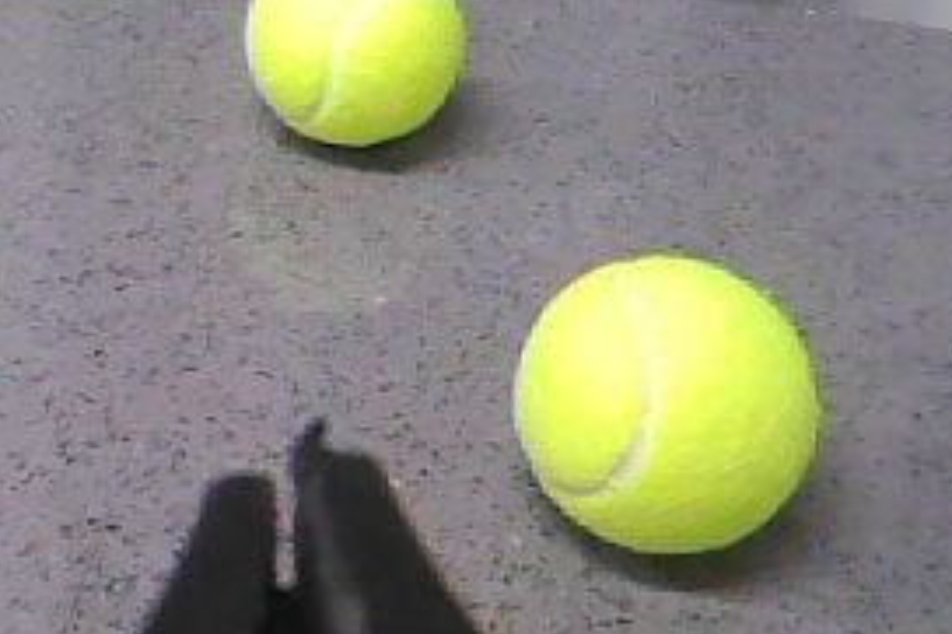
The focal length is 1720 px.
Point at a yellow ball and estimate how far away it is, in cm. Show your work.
Location: (670, 404)
Endpoints: (516, 404), (817, 404)
Apparent size = 817 - 516 = 301 px
Actual size ≈ 6.6 cm
Depth = focal length * actual size / apparent size = 1720 * 6.6 / 301 = 37.7 cm
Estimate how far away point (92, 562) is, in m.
0.386
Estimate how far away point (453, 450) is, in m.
0.427
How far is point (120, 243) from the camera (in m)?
0.494
